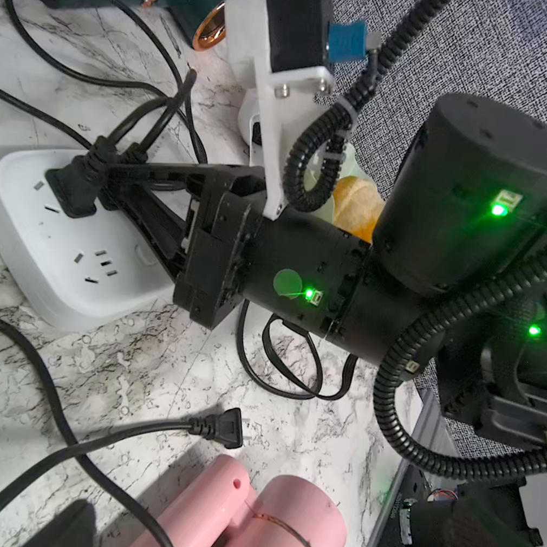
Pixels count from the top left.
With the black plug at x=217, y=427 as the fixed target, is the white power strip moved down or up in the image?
Down.
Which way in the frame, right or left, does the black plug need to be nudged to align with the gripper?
Right.
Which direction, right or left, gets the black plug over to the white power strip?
Left.
